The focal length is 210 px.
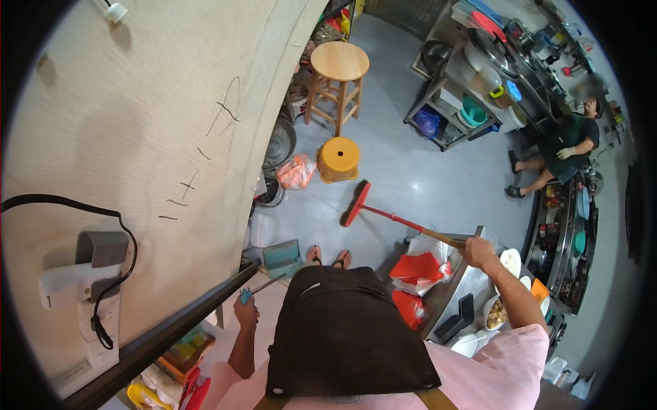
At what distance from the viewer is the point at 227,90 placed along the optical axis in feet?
0.866

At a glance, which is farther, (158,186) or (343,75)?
(343,75)

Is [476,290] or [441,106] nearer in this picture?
[476,290]

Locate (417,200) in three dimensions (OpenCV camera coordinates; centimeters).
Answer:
(71.1, -9.0, 146.7)

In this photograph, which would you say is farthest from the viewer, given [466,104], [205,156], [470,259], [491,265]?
[466,104]

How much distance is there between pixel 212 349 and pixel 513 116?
3.425 meters

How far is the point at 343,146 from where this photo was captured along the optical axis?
4.079 feet

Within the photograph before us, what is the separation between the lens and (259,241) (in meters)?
1.161

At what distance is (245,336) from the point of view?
1.600 feet

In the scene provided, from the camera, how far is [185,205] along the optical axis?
0.324 m

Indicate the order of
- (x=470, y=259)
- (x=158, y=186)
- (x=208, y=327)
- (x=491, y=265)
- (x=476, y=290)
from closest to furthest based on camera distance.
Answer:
1. (x=158, y=186)
2. (x=491, y=265)
3. (x=470, y=259)
4. (x=476, y=290)
5. (x=208, y=327)

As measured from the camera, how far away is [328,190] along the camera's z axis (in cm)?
149.3

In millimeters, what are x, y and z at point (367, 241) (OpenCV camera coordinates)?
(316, 205, 1453)

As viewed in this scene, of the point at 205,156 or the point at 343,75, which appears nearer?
the point at 205,156

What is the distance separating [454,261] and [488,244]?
0.448 metres

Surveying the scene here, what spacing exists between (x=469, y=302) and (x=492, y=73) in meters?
1.175

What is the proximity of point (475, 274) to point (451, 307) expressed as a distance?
182 millimetres

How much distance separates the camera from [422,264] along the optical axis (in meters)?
0.888

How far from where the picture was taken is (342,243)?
1.433 meters

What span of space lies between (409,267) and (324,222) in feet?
2.215

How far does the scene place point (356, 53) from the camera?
79.5cm

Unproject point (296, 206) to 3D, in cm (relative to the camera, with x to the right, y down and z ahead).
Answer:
(-17.9, -4.5, 146.4)

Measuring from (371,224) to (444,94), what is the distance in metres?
1.038
